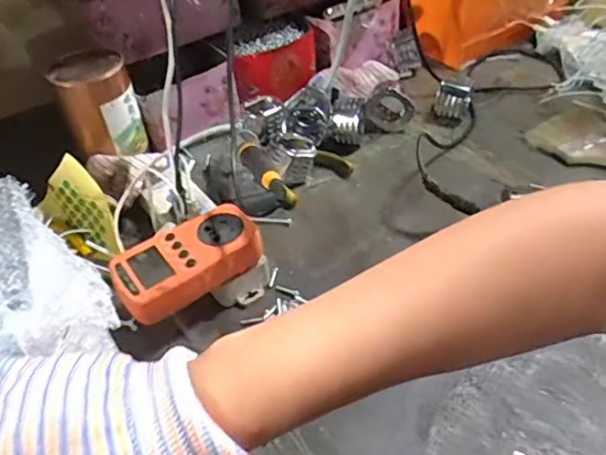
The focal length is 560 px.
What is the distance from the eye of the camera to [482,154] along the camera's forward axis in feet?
2.218

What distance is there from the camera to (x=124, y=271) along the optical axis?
0.478 metres

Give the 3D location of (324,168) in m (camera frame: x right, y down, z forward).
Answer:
(0.025, -0.069, 0.660)

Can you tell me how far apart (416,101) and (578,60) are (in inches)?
8.44

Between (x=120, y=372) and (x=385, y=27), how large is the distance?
2.375 ft

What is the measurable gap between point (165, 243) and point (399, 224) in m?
0.243

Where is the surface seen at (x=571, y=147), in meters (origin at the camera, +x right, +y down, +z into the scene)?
(0.308, -0.092, 0.651)

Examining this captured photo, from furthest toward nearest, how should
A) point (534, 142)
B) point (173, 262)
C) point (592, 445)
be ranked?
point (534, 142), point (173, 262), point (592, 445)

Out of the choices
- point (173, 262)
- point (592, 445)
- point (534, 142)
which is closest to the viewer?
point (592, 445)

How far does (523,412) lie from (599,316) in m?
0.192

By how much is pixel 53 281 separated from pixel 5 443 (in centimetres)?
15.7

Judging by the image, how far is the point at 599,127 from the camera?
681 mm

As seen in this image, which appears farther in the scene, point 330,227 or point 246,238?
point 330,227

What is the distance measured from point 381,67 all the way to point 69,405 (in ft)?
2.244

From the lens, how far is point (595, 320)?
0.897 ft

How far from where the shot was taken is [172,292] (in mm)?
469

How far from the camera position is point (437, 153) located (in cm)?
67.0

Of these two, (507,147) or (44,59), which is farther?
(44,59)

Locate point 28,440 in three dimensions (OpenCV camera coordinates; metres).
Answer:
(-0.096, 0.075, 0.197)

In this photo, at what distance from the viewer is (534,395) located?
44.2cm

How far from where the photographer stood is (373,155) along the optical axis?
0.676 meters

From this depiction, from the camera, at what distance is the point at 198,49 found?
737 millimetres

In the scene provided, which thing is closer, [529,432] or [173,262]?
[529,432]
